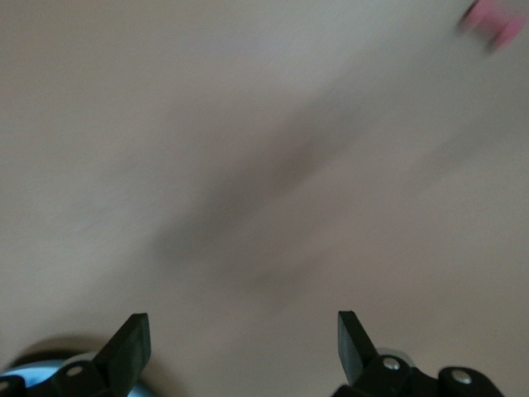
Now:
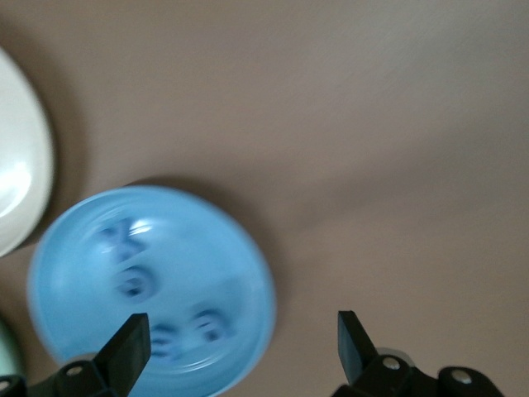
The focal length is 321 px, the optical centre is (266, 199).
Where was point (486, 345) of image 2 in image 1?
out of view
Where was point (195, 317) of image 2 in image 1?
out of view
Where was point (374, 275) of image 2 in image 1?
[264, 376]
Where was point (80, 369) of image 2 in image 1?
on the gripper
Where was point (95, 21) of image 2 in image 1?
out of view
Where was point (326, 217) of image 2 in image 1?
[202, 344]
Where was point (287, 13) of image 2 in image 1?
[91, 202]
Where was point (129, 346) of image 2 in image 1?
on the gripper
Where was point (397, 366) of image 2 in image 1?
on the gripper
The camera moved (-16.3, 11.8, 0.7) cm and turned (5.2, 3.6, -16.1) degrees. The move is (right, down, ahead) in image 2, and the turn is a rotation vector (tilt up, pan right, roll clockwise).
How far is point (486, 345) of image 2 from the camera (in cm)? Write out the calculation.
Same point in image 1: out of view, so can't triangulate
Depth by eye: about 28.4 cm
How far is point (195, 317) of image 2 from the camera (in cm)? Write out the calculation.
Same point in image 1: out of view, so can't triangulate
Depth by eye: about 28.0 cm
